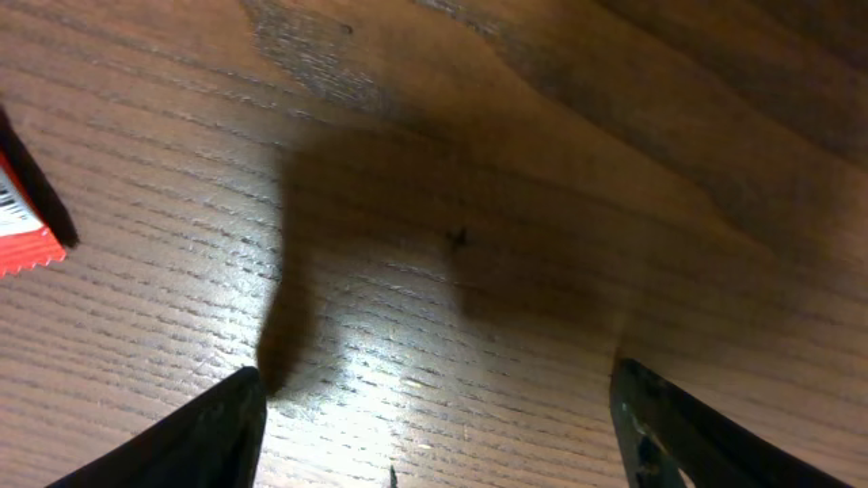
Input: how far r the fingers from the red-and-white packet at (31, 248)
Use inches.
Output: Approximately 3.4 in.
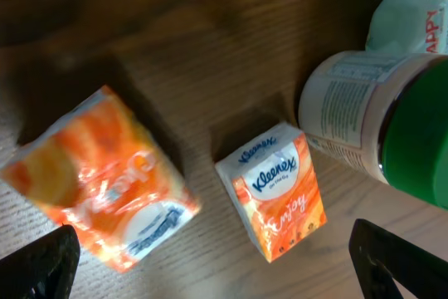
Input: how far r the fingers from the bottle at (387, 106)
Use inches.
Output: Approximately 3.9 in.
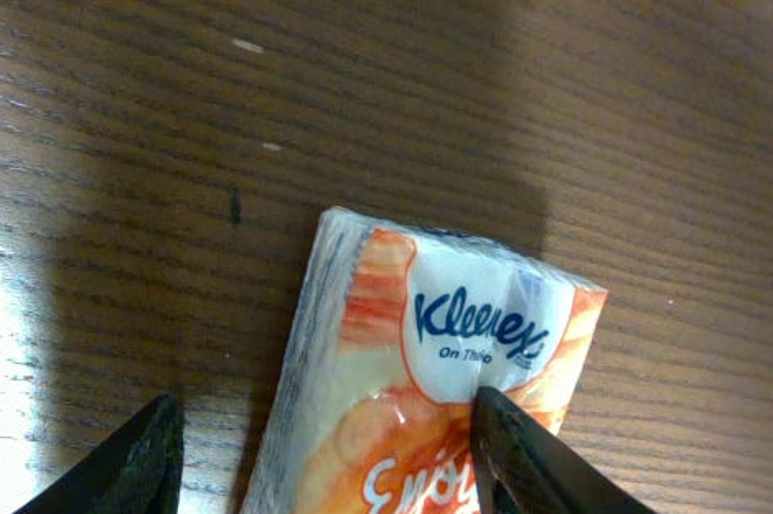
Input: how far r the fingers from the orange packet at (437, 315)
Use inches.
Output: Approximately 1.3 in.
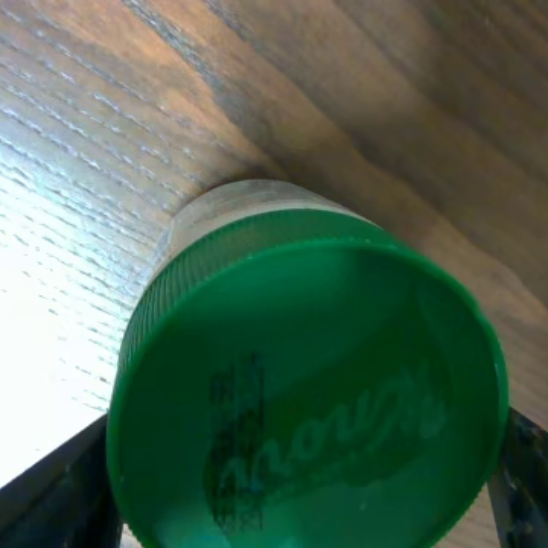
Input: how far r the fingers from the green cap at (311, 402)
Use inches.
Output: Approximately 0.7 in.
